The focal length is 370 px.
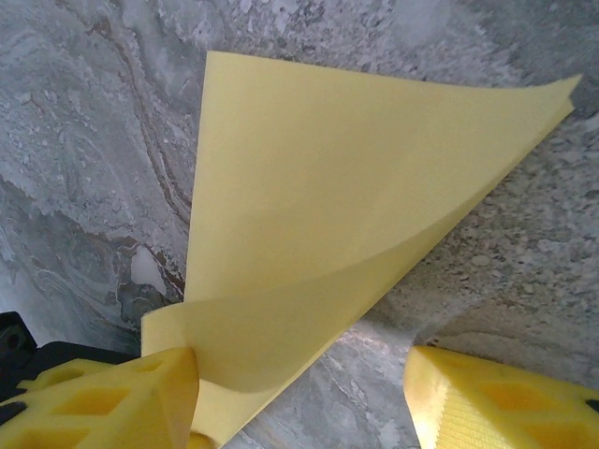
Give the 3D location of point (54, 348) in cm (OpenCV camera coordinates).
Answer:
(-9.3, 4.7, 13.7)

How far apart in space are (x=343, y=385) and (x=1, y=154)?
0.690 feet

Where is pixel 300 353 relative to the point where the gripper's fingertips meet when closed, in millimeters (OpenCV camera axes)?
(-1, 2, 12)

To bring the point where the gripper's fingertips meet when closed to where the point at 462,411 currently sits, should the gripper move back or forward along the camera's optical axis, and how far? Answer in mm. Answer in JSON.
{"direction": "back", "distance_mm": 29}

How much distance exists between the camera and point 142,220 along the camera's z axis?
0.14 m

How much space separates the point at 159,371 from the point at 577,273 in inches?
3.41

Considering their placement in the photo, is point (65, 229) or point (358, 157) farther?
point (65, 229)

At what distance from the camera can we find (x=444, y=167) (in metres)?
0.08

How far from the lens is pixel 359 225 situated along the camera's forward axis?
91 millimetres

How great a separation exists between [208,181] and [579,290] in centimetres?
9.9

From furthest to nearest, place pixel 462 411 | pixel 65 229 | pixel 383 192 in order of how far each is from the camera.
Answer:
pixel 65 229 → pixel 383 192 → pixel 462 411

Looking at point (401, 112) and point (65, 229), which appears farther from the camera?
point (65, 229)

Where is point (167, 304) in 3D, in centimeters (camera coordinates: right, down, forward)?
(-5.2, 3.1, 14.2)

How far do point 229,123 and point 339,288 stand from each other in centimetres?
5.6

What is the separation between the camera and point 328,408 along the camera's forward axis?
11.0cm

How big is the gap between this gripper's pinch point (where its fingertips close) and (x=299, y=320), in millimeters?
14

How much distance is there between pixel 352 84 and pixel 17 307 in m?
0.25

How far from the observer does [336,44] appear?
0.09 metres

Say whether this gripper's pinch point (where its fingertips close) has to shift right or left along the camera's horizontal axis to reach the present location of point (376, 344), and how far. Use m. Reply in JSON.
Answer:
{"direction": "right", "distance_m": 0.019}

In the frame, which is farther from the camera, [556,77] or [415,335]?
[415,335]

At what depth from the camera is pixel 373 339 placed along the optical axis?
0.10m

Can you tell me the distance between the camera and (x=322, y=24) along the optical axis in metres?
0.09

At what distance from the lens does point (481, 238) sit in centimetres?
7.9

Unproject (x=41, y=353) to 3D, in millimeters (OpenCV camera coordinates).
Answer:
(-96, 48, 134)

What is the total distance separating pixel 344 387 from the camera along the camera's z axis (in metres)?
0.11

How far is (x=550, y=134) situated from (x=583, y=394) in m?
0.05

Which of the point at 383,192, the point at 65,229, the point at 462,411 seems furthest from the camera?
the point at 65,229
